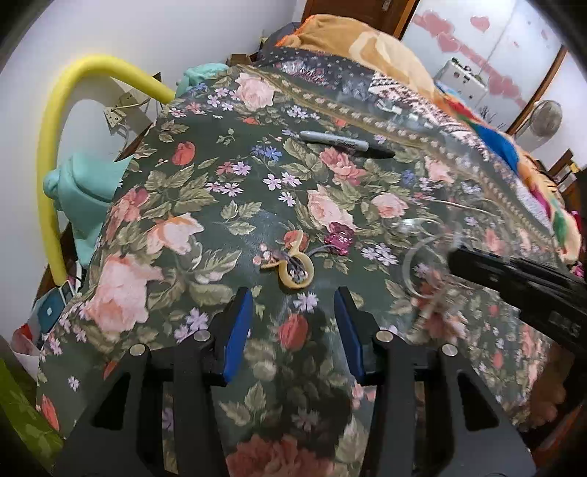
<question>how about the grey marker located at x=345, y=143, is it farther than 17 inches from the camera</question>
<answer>no</answer>
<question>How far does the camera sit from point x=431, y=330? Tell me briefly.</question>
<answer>Depth: 5.0 inches.</answer>
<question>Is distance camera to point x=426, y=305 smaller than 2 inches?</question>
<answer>no</answer>
